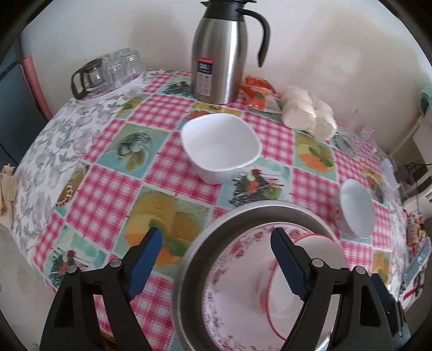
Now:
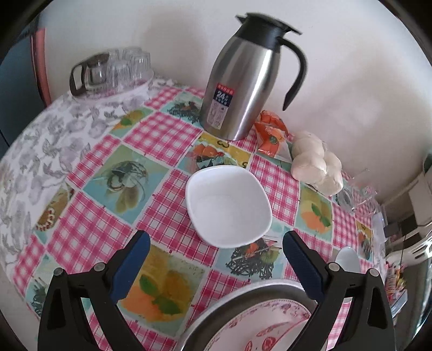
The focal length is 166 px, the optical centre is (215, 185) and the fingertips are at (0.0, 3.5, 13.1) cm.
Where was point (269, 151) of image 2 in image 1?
[257, 105]
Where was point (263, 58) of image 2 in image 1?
[230, 29]
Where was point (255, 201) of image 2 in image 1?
[245, 138]
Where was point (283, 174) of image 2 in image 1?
[275, 124]
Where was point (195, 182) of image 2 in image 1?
[189, 131]
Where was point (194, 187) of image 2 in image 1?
[188, 135]
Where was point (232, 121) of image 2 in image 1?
[219, 87]
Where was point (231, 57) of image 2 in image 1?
[205, 35]
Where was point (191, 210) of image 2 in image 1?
[188, 151]
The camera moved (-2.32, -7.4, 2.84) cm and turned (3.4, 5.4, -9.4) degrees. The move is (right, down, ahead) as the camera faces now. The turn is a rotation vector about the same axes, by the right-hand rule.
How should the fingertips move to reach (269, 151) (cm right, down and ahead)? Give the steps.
In image 1: (257, 105)
Lens distortion: too large to triangulate
Depth ≈ 33.1 cm
Right of the camera ≈ 11.4 cm
Down from the camera ≈ -7.2 cm
From the fingertips = (right, down, depth) − fingertips = (11.4, -7.2, 33.1) − (0.0, 3.5, 13.1) = (11.4, -10.7, 20.0) cm
Would the fingertips close on that exact spot? no
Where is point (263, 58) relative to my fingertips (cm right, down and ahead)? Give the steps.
In image 1: (230, 29)
Lens distortion: too large to triangulate
Depth ≈ 20.6 cm
Right of the camera ≈ 7.9 cm
Down from the camera ≈ -21.0 cm
From the fingertips = (right, down, depth) − fingertips = (7.9, -21.0, 20.6) − (0.0, 3.5, 13.1) = (7.9, -24.5, 7.5) cm
Would the fingertips close on that exact spot? no
